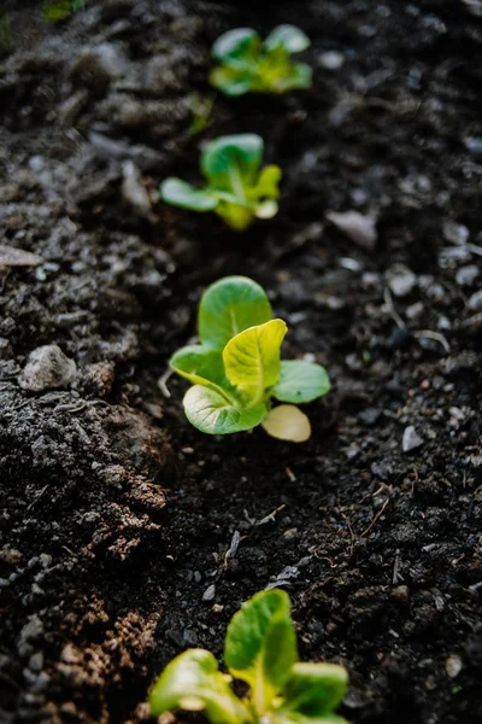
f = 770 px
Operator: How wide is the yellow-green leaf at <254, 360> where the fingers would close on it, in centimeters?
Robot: 2.1 centimeters.
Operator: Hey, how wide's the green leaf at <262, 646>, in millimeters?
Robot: 21 millimeters.
